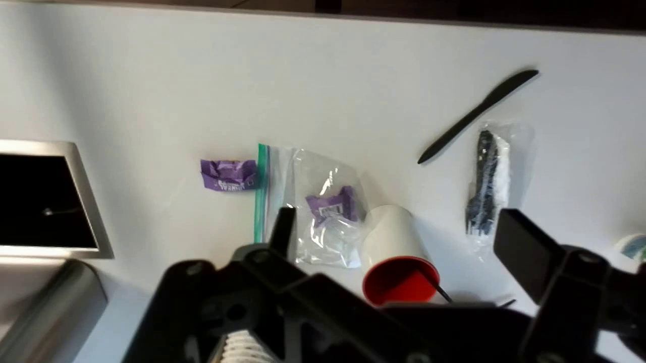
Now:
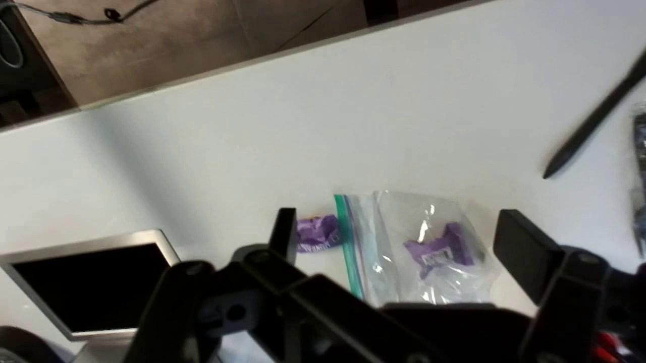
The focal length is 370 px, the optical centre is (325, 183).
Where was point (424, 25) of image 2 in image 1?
[362, 24]
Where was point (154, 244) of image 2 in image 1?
[62, 157]
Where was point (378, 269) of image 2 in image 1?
hidden
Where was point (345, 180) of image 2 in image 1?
[268, 133]
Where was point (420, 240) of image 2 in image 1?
[321, 194]
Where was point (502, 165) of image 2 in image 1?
[393, 147]
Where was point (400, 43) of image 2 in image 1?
[342, 33]
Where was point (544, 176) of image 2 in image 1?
[418, 162]
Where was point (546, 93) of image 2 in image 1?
[432, 100]
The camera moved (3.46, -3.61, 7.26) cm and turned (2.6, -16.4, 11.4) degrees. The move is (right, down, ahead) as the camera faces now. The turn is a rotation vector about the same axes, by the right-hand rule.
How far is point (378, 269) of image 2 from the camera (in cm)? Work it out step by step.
In image 1: hidden, so can't triangulate
Estimated depth ~ 43.3 cm
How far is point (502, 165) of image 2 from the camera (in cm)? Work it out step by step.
In image 1: (393, 147)
Lens distortion: small
With the camera's turn undone = (393, 147) rotated by (-2.6, 16.4, -11.4) degrees = (503, 136)
Parallax in y = 136 - 165 = -29 px
Pixels from centre = 136 - 183 = -47 px
Depth = (focal length * move down - pixels from centre * move ahead) / parallax = (370 * (-3.61) - (-47) * 7.26) / (-29) = (-1335.7 - (-341.22)) / (-29) = -994.48 / (-29) = 34.3 cm
